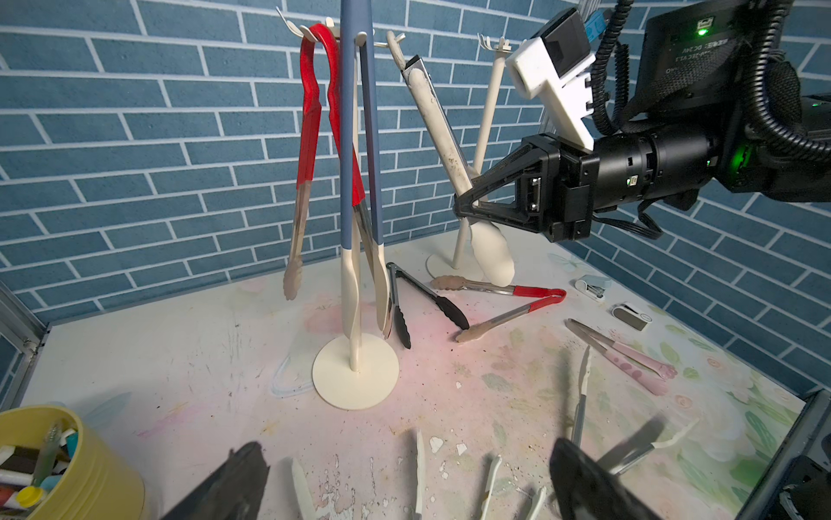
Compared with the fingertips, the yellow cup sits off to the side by 25.7cm left.
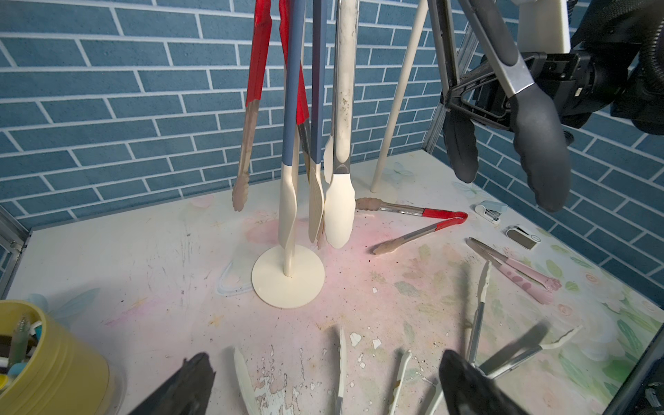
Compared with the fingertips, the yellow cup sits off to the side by 24.7cm left.
